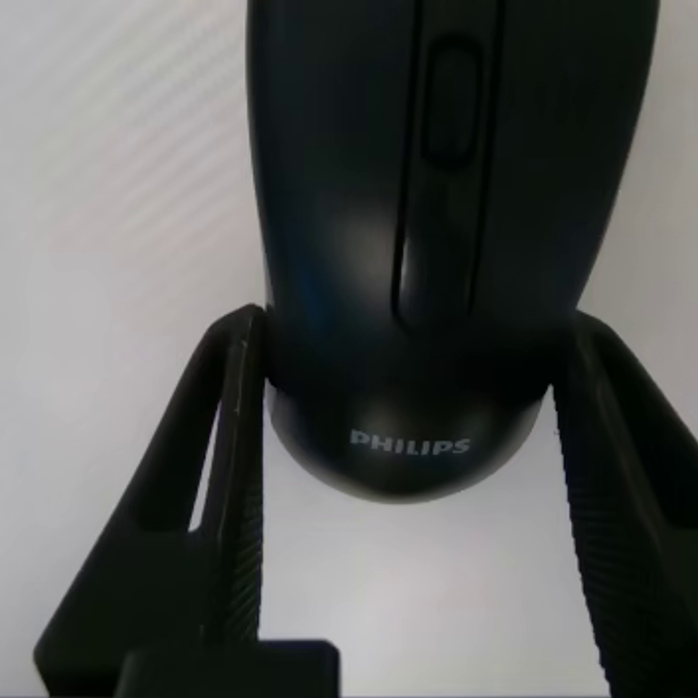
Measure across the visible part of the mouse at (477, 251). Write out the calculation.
Real span ~ 5.2 cm
Edge pixels: (263, 251), (598, 251)
Span in the image = 598 - 263 = 335 px
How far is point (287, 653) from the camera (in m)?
0.061
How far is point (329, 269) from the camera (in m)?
0.096
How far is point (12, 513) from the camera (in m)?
0.208
